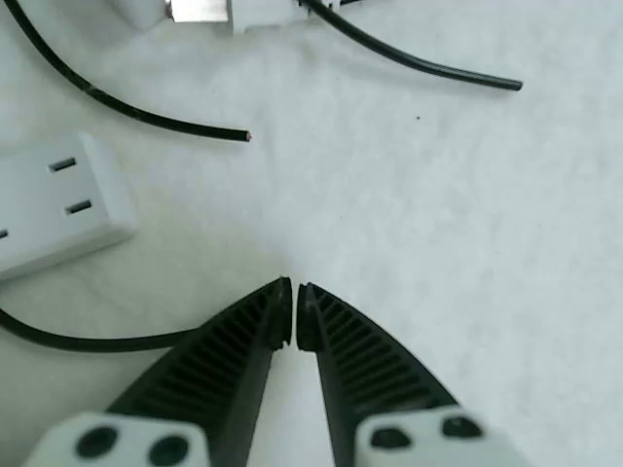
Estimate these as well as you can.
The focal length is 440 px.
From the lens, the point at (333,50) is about 13.9 cm away.
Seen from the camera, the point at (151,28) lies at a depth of 13.6 cm.
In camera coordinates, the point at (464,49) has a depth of 14.1 cm.
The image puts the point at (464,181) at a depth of 14.0 cm.
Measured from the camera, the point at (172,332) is 13.0 cm away.
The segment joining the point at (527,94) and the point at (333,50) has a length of 6.4 cm.
